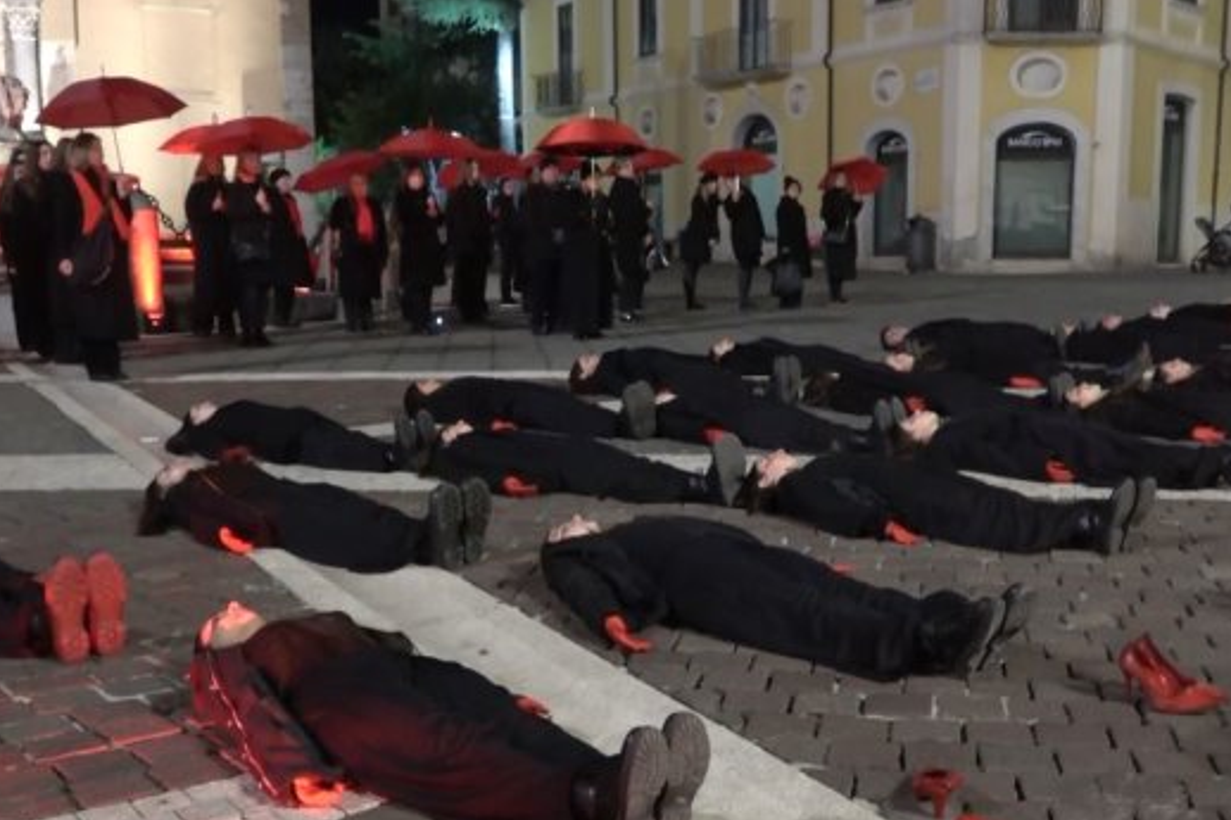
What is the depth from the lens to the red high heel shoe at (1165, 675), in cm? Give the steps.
Edges: (1125, 644), (1214, 710)
Physical size across the view ≈ 28.1 cm
Size in the image = √((1214 - 1125)² + (710 - 644)²) = 111 px
Focal length ≈ 1530 px
Depth = focal length × physical size / size in the image = 1530 × 28.1 / 111 = 387.3 cm
